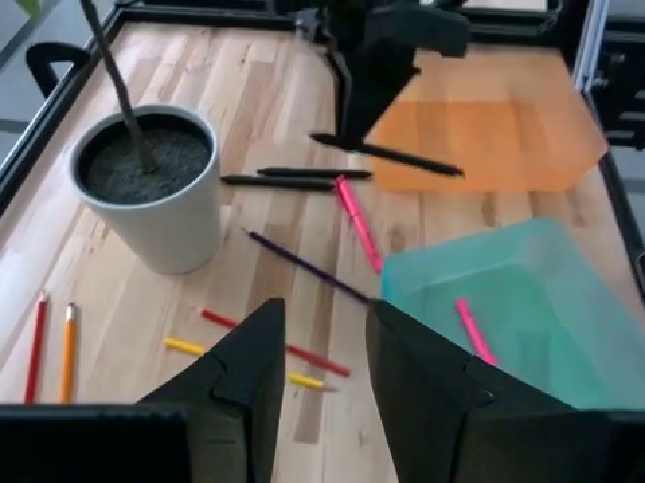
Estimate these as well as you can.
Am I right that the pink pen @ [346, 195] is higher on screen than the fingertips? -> Yes
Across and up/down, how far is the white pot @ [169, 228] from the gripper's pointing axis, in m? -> 0.122 m to the left, 0.064 m down
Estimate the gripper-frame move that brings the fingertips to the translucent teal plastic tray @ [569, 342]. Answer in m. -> 0.259 m to the right, 0.179 m down, 0.270 m forward
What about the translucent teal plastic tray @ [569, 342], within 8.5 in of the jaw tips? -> No
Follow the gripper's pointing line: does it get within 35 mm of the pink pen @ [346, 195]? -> No
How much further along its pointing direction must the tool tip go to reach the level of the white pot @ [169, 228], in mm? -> 276 mm
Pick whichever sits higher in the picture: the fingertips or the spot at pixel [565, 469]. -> The fingertips
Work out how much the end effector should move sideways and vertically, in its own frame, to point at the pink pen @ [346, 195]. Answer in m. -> 0.051 m to the right, 0.066 m down
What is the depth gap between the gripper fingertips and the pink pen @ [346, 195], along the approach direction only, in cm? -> 41.4 cm
